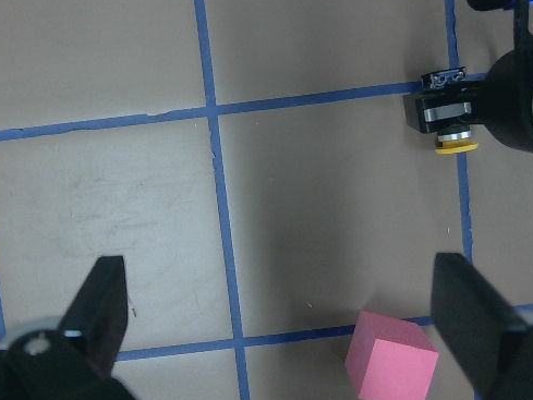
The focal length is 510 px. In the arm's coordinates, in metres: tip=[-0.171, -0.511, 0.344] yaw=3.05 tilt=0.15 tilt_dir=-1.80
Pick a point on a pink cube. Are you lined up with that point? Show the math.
Pink cube: at (391, 355)
Where the gripper would land: (255, 158)
Gap right in the image ≈ 0.118 m
Gap up in the image ≈ -0.172 m
Image right, in the arm's axes = (cos(yaw), sin(yaw)) = (cos(3.05), sin(3.05)) = (-0.996, 0.091)
Image up, in the arm's axes = (-sin(yaw), cos(yaw)) = (-0.091, -0.996)
Move = gap right * image right + gap up * image up = 0.118 * (-0.996, 0.091) + (-0.172) * (-0.091, -0.996) = (-0.102, 0.182) m
Target = tip + move = (-0.171, -0.511) + (-0.102, 0.182) = (-0.273, -0.329) m
Distance to move = sqrt((-0.102)^2 + 0.182^2) = 0.209 m
Lined up (within 0.02 m)? 0.209 >= 0.02, so no
